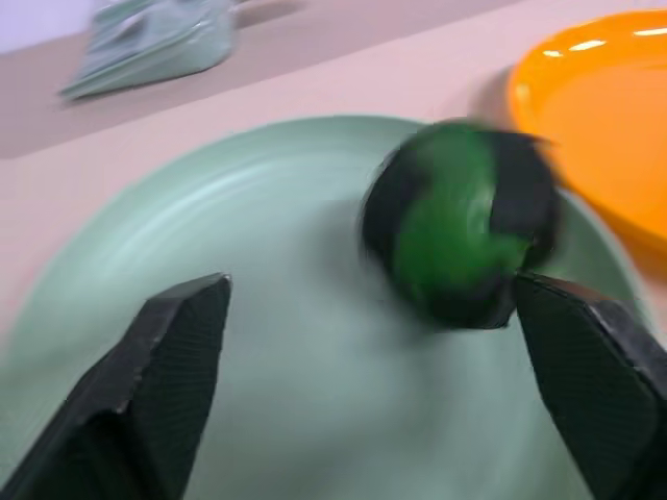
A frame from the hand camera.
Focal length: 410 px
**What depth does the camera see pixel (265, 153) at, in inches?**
roughly 7.9 inches

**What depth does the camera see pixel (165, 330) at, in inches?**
roughly 2.6 inches

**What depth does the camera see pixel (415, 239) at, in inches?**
roughly 4.4 inches

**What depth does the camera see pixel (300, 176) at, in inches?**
roughly 7.8 inches

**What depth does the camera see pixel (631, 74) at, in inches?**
roughly 8.9 inches

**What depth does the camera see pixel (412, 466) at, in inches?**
roughly 4.4 inches

